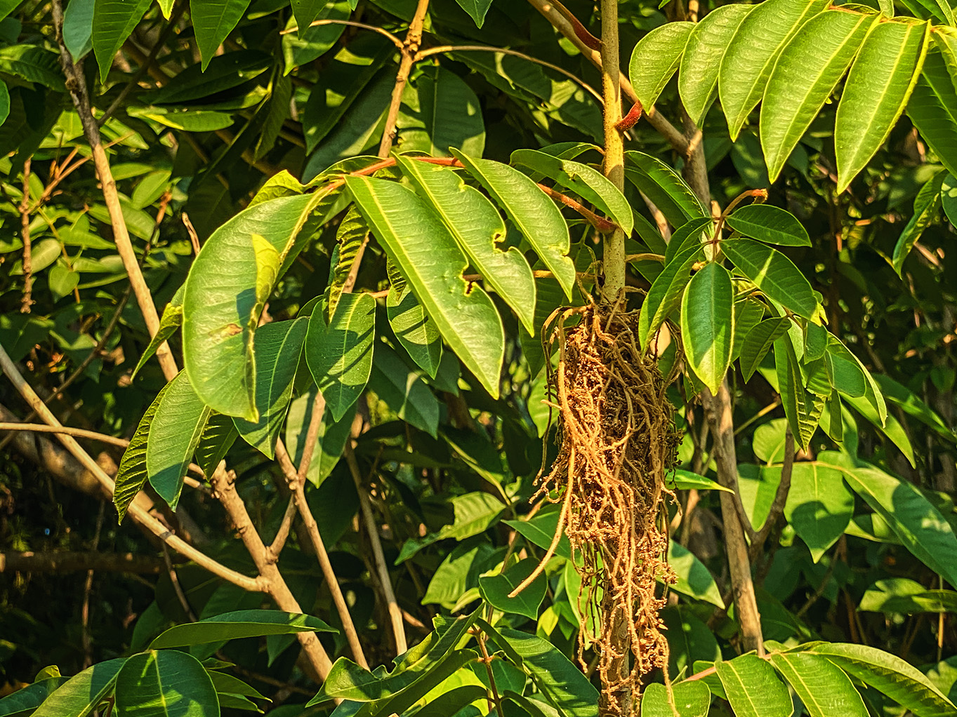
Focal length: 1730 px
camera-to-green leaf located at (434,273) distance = 968 millimetres.
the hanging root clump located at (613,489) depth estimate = 1059 millimetres.
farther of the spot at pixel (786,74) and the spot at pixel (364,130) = The spot at pixel (364,130).
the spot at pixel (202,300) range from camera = 954 millimetres.
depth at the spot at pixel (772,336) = 1204 millimetres.
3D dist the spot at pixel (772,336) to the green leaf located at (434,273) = 327 millimetres.
